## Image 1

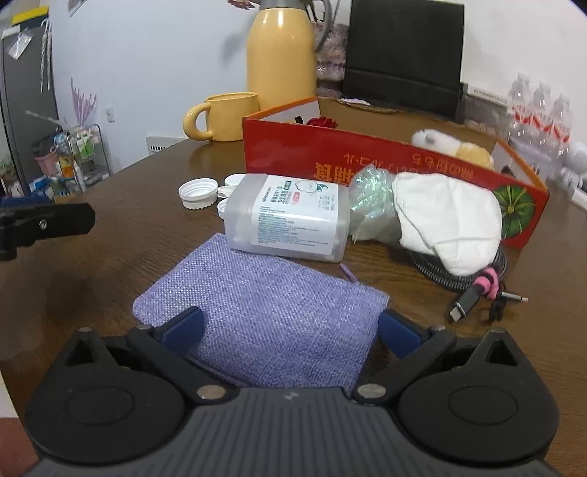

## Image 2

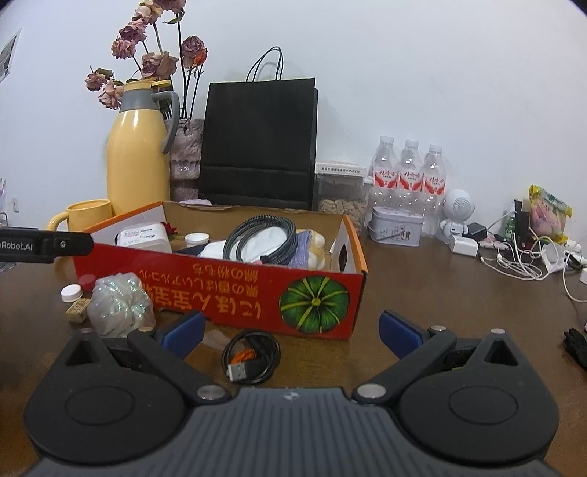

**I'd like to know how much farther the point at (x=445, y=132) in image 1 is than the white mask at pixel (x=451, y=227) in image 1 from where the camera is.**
That's about 7.6 inches.

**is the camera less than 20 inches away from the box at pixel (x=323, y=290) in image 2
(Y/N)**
Y

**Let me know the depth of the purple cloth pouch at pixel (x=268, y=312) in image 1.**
The depth is 6.1 inches.

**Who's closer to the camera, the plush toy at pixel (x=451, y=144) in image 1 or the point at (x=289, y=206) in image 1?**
The point at (x=289, y=206) in image 1 is closer to the camera.

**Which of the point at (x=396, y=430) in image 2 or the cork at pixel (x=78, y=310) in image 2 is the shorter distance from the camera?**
It looks like the point at (x=396, y=430) in image 2 is nearer.

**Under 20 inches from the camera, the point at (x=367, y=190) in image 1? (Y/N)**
Y

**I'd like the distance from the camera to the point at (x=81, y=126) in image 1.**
Roughly 53.5 inches from the viewpoint.

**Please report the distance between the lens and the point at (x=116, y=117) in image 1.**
Depth: 45.2 inches.

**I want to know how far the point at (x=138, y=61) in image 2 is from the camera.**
Somewhere near 24.0 inches.

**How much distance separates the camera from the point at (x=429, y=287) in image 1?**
6.9 inches or so.

